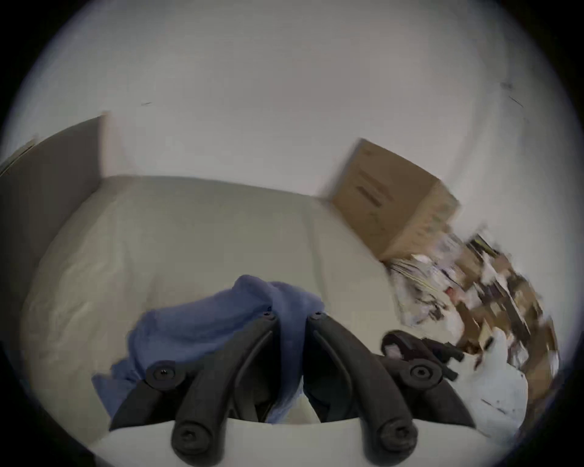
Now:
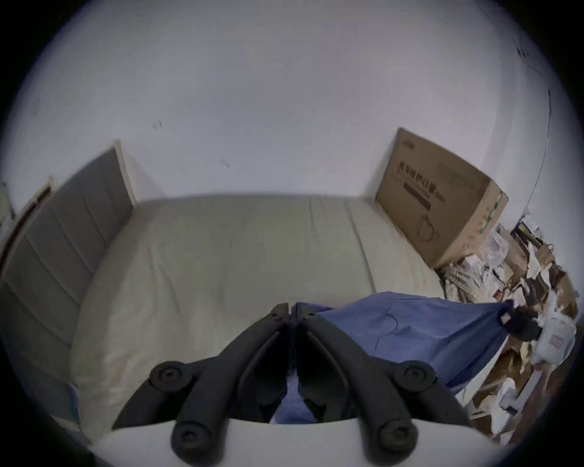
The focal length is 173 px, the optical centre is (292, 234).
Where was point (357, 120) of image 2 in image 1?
[320, 126]
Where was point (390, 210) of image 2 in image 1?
[343, 210]
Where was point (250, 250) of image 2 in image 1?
[207, 225]
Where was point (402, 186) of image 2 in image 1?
[356, 188]
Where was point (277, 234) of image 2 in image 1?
[234, 215]
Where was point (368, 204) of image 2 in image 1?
[323, 204]
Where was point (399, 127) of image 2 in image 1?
[360, 138]
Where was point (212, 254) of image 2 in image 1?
[171, 225]
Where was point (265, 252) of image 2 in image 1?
[220, 227]
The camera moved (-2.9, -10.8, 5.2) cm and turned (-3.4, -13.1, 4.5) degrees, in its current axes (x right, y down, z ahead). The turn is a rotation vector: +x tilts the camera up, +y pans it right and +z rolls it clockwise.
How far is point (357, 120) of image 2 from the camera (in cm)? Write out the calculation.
In image 1: (320, 126)
Lens distortion: too large to triangulate
Depth by eye ≈ 71.4 cm
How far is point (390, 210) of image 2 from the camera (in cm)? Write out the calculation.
In image 1: (343, 210)
Lens distortion: too large to triangulate
Depth by eye ≈ 92.8 cm
